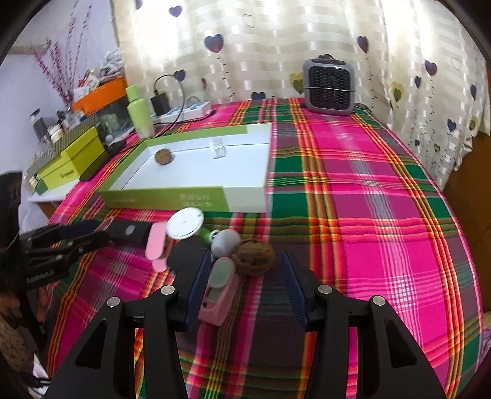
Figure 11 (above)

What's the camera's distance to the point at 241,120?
38.8 centimetres.
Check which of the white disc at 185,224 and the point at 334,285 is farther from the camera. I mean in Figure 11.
The white disc at 185,224.
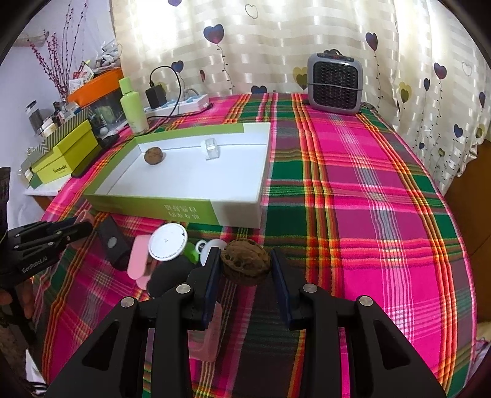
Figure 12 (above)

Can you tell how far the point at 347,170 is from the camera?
20.5 centimetres.
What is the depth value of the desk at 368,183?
18.7 centimetres.
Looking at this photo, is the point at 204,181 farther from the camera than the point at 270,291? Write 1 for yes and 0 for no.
1
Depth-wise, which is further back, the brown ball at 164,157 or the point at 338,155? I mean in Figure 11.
The brown ball at 164,157.
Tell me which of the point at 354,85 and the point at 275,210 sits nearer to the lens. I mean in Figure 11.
The point at 275,210.
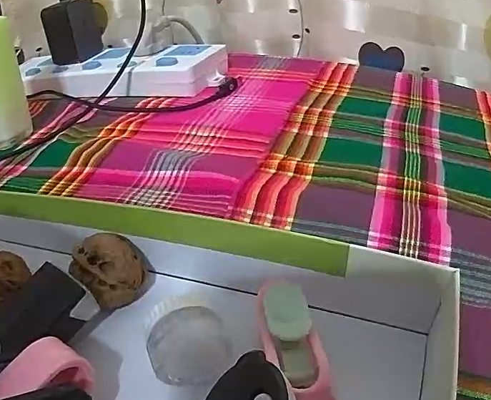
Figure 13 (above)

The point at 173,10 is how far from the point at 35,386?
48.7 centimetres.
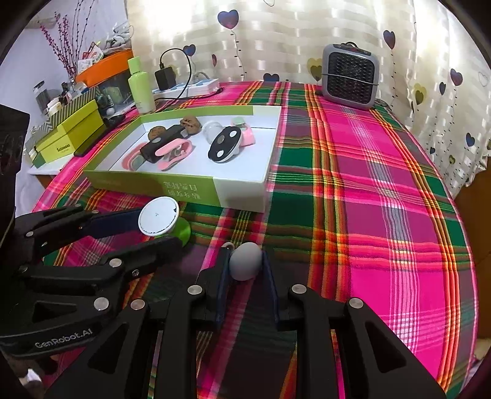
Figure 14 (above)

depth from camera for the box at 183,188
15.3 centimetres.
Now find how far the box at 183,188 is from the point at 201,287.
9.6 centimetres.
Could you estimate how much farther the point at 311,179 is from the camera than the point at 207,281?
8.9 centimetres.
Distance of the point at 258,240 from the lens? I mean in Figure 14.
13.9 centimetres.
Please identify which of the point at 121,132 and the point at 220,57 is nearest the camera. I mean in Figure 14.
The point at 121,132.
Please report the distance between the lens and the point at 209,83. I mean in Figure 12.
49.4 centimetres.
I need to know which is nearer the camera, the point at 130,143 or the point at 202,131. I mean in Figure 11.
The point at 202,131.
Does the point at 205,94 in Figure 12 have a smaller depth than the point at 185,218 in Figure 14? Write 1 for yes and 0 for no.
0
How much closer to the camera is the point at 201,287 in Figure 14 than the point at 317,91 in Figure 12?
23.3 centimetres.
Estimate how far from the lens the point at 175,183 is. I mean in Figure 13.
24.2 centimetres.
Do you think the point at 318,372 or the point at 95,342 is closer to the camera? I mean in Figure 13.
The point at 318,372.
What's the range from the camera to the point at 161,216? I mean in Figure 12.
18.5 centimetres.
